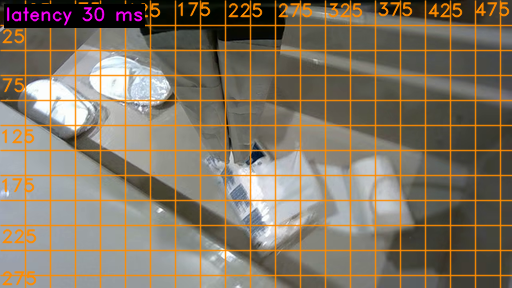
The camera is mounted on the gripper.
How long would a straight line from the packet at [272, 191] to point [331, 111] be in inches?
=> 6.6 in
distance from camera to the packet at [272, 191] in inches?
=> 15.4 in
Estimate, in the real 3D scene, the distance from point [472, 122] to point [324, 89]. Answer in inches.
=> 7.3 in
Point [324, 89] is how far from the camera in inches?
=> 15.4 in
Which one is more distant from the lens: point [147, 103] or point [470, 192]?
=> Point [147, 103]
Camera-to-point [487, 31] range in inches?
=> 9.1 in
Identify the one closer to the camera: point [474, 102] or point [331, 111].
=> Point [474, 102]
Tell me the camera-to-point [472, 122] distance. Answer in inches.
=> 12.0 in
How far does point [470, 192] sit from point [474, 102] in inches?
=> 5.8 in
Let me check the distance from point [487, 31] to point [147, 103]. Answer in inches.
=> 23.8 in
